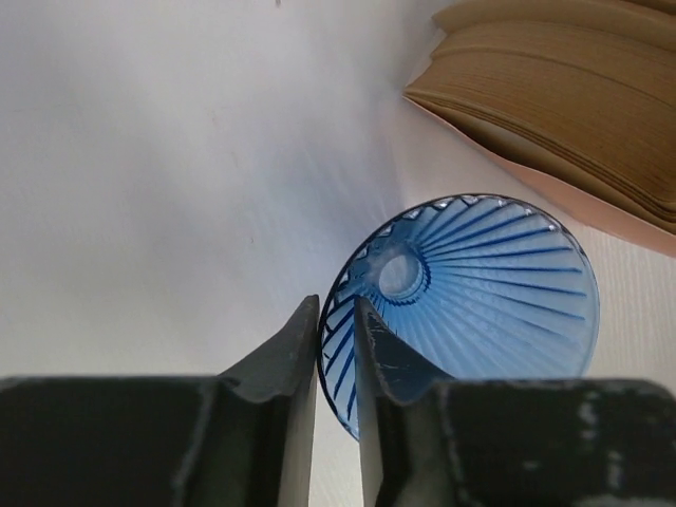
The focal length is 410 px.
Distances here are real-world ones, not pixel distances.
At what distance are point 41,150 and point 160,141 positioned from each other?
4.7 cm

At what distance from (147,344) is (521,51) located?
197mm

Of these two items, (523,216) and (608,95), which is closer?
(608,95)

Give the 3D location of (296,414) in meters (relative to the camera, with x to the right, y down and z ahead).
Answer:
(-0.007, 0.025, 0.066)

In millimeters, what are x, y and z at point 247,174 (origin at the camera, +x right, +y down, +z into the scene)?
(-42, -37, 184)

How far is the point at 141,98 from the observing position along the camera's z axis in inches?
6.71

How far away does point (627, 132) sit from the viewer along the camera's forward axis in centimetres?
11.4

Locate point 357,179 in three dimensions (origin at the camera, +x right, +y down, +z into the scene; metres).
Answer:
(0.007, -0.036, 0.192)

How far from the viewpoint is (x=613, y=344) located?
0.234 meters

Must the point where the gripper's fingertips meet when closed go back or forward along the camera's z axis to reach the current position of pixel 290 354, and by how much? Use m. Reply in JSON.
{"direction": "back", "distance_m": 0.057}

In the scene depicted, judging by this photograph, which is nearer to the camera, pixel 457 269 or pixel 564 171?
pixel 564 171

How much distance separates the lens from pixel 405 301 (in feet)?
0.589

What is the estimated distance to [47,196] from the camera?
173mm

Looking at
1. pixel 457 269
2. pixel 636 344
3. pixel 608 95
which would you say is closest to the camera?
pixel 608 95

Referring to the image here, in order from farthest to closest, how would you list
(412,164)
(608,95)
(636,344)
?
1. (636,344)
2. (412,164)
3. (608,95)

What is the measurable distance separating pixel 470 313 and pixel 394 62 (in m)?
0.114

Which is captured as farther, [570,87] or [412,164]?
[412,164]

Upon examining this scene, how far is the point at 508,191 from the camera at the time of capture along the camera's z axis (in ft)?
0.669

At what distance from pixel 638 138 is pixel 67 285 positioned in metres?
0.220

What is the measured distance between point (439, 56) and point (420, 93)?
0.074ft

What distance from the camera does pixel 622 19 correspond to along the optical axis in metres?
0.117

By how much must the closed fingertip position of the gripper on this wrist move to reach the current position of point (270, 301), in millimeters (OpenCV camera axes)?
(-32, 4, 49)

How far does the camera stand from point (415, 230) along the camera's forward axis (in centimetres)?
16.3

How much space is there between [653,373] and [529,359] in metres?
0.149

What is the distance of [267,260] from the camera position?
0.636 ft

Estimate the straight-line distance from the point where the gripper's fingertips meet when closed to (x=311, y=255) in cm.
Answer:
5.2

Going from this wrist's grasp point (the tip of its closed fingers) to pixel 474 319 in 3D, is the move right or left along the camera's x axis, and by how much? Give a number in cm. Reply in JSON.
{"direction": "right", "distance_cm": 5.5}
